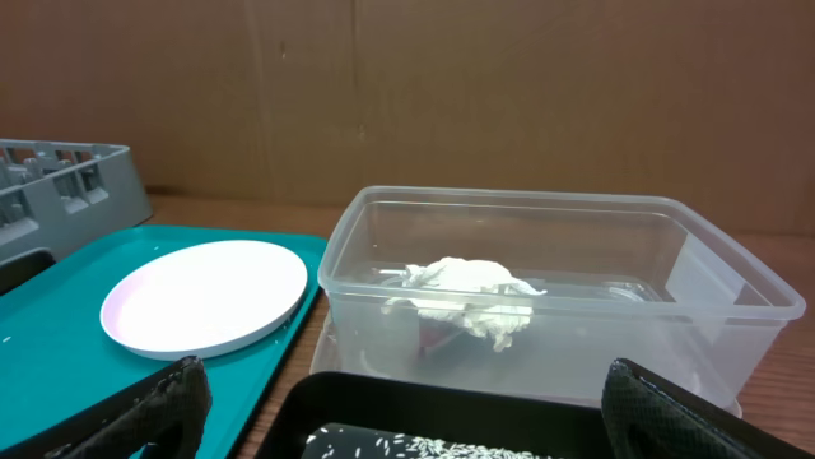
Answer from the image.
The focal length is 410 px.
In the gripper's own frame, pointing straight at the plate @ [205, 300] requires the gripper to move down.
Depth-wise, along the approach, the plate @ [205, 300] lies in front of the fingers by 27.2 centimetres.
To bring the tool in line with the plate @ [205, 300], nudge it left.
